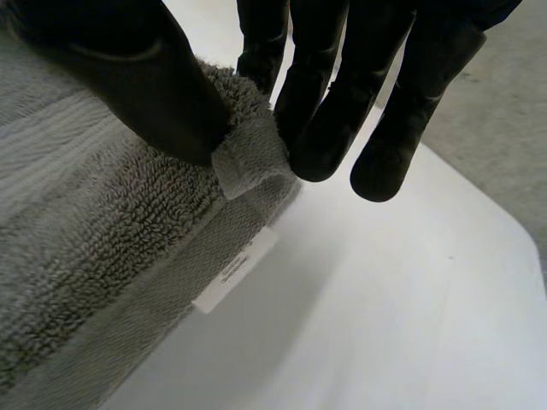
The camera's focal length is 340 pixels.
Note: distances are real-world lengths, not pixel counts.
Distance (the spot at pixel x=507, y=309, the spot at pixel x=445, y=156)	26.7 centimeters
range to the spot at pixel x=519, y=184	49.2 centimeters
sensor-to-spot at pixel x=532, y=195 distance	48.9 centimeters
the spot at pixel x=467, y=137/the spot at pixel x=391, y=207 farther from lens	The spot at pixel x=467, y=137
